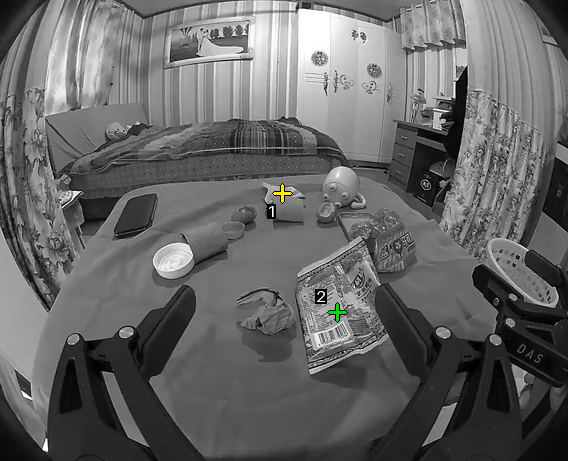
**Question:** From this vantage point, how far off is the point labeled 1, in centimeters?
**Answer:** 41.9 cm.

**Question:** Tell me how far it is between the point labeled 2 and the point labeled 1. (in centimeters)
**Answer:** 27.3 cm.

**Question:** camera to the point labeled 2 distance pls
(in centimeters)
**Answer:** 19.5 cm.

